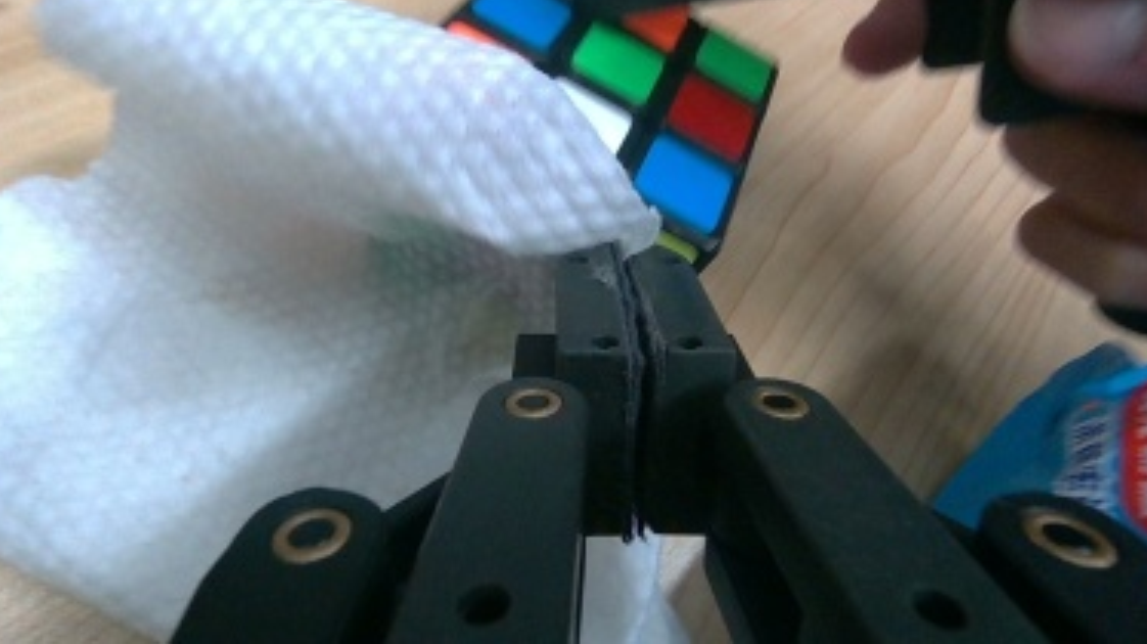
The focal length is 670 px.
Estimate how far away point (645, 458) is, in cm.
7.6
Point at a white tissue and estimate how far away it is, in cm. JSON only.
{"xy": [191, 354], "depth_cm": 11.9}
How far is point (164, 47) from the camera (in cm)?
10.4
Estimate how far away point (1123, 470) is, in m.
0.103
